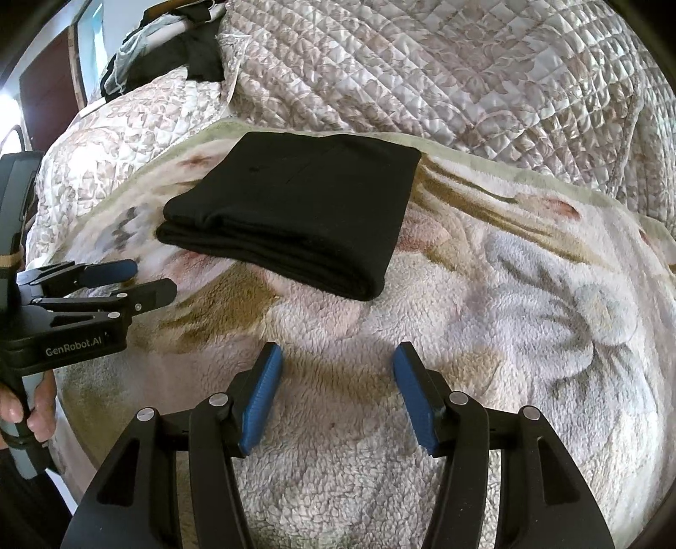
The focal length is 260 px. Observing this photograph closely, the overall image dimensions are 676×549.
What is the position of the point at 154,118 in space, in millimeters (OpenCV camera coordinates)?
(-319, -290, 304)

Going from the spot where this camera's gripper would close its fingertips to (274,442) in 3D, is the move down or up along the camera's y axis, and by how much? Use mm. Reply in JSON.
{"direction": "down", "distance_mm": 29}

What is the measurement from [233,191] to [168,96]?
0.377 m

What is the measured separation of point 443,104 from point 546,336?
1.213 ft

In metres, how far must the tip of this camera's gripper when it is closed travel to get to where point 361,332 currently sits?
0.017

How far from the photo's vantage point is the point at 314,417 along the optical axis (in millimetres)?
99

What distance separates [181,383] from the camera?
107 millimetres

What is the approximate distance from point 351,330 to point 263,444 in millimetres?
70

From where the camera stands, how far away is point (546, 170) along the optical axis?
28.8cm

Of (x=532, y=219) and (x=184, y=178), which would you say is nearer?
(x=532, y=219)

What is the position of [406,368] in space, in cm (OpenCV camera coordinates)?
(2.7, 3.3, 9.6)

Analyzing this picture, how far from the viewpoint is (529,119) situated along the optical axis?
0.246m

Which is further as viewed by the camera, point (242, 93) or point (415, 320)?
point (242, 93)

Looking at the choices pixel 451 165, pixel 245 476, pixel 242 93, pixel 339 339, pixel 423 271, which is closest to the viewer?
pixel 245 476

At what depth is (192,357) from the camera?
117mm

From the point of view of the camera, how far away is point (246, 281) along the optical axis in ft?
0.495

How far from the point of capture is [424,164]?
0.269 metres

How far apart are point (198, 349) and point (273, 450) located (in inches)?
2.57

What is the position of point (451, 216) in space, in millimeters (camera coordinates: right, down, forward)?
(95, -56, 197)

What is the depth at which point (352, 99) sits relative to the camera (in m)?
0.355

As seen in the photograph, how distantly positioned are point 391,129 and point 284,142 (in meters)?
0.215

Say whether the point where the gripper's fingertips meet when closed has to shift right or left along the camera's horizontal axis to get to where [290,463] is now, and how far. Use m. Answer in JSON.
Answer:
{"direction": "left", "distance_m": 0.019}

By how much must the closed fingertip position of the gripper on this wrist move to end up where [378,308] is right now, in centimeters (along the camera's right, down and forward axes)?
(2.2, -2.3, 1.1)

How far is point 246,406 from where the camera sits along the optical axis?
7.3 centimetres

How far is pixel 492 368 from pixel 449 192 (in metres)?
0.186

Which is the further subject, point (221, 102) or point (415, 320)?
point (221, 102)

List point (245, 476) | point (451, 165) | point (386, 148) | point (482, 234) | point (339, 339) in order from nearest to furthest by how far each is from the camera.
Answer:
point (245, 476), point (339, 339), point (482, 234), point (386, 148), point (451, 165)
